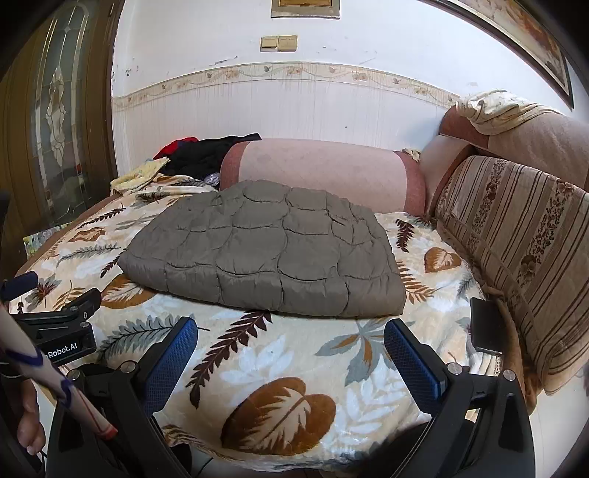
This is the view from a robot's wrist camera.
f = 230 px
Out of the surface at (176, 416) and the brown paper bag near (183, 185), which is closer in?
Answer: Not in the image.
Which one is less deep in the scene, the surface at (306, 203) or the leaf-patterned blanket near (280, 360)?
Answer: The leaf-patterned blanket near (280, 360).
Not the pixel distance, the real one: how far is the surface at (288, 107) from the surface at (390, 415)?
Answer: 1.103m.
